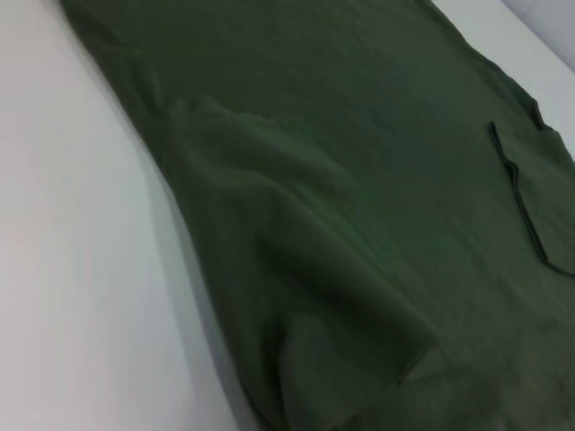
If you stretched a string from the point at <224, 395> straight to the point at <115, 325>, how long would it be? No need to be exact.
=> 49 mm
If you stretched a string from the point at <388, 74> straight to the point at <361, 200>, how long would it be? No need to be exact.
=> 199 mm
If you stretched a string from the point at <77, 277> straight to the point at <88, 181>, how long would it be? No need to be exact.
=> 53 mm
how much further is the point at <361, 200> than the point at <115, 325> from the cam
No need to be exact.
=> 127 mm
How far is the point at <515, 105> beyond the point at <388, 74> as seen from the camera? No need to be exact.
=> 89 mm
